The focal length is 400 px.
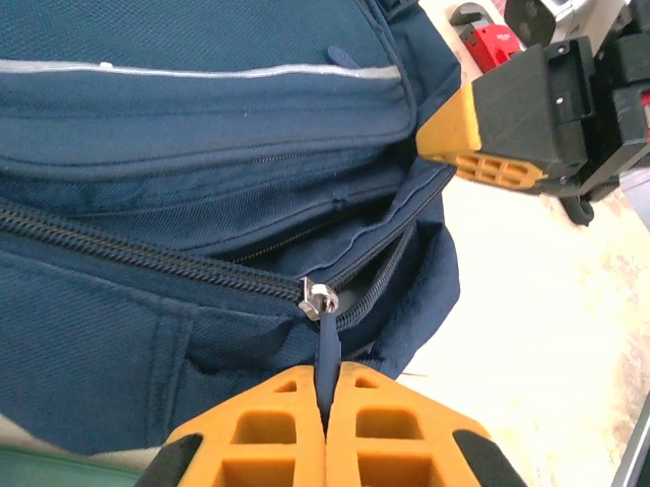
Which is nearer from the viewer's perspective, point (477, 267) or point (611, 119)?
point (611, 119)

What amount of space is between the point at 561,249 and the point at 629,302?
0.352 ft

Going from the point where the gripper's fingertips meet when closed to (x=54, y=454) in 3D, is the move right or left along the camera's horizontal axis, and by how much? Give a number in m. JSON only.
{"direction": "left", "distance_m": 0.103}

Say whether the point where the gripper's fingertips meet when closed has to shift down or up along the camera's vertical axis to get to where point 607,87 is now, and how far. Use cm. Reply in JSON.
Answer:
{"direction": "up", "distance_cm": 9.7}

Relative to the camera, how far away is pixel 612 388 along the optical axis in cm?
35.3

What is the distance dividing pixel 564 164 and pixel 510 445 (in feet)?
0.68

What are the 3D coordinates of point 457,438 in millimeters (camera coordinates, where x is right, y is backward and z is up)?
(21, -61, -31)

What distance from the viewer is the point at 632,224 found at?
19.09 inches

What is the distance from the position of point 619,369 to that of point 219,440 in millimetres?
435

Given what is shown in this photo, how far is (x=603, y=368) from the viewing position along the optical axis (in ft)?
1.17

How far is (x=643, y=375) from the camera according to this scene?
1.251ft

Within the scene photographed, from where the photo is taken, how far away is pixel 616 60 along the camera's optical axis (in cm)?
15.5

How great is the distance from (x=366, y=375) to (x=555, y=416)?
0.30m

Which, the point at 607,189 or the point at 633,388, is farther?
the point at 633,388

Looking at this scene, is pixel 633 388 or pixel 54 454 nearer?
pixel 54 454

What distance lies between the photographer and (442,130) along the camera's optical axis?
20.3 centimetres

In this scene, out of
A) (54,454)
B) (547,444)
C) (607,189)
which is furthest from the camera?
(547,444)

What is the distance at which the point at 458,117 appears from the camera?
19.4 cm

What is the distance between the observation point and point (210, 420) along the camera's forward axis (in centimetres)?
6.7

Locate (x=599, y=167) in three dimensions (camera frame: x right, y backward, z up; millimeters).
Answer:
(120, -168, 31)

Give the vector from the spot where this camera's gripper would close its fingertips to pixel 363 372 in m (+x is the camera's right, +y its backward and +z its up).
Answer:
(0.008, 0.010, 0.006)

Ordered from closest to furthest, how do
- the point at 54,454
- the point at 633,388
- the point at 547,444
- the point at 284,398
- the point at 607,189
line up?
the point at 284,398 < the point at 54,454 < the point at 607,189 < the point at 547,444 < the point at 633,388

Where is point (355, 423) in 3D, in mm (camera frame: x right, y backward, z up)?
(6, -68, -31)

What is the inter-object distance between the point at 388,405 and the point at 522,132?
0.16 metres

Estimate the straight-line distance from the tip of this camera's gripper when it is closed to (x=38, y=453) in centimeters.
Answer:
13.0

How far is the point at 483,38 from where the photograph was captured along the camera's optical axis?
1.430ft
